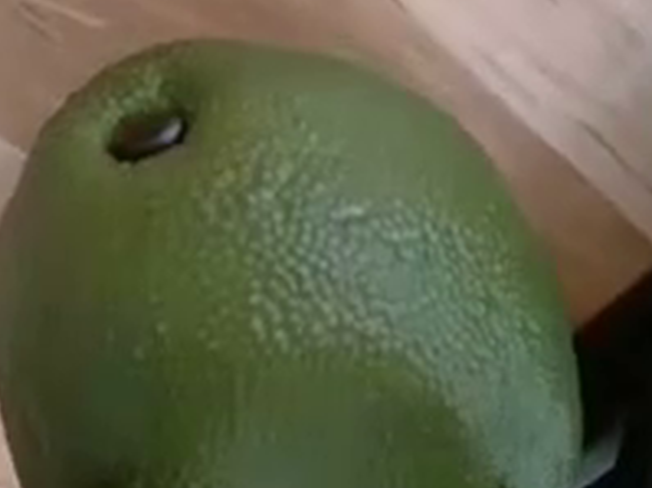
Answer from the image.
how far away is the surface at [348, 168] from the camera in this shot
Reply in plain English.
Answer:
It's 0.099 meters away.
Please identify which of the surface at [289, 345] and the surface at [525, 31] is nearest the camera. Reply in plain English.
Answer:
The surface at [289, 345], by the look of it.
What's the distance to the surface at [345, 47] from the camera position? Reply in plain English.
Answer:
0.125 meters or so.
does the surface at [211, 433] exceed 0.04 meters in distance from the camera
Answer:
Yes
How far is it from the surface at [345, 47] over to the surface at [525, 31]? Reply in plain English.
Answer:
It comes to 0.021 meters.
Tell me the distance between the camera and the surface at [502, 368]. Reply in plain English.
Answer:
I'd say 0.103 meters.
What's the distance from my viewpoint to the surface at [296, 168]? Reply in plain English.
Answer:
0.097 meters, roughly.
